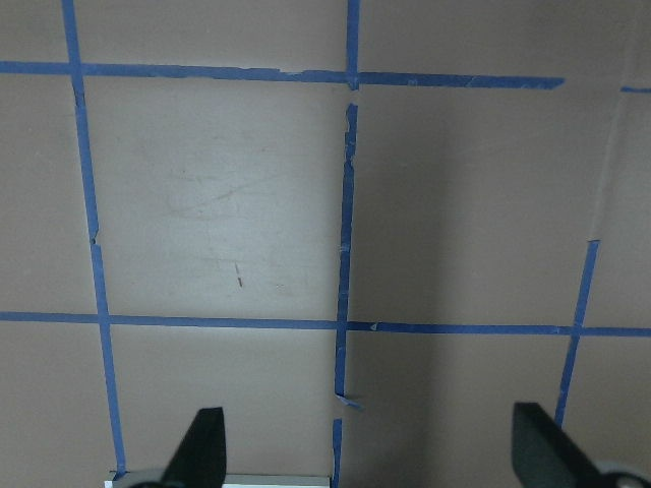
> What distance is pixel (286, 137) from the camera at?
roughly 425 mm
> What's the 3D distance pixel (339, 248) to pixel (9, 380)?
roughly 378 mm
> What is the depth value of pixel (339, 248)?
roughly 457 mm
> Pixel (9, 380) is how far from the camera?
roughly 498 mm
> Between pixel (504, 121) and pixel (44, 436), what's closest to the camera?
pixel (504, 121)
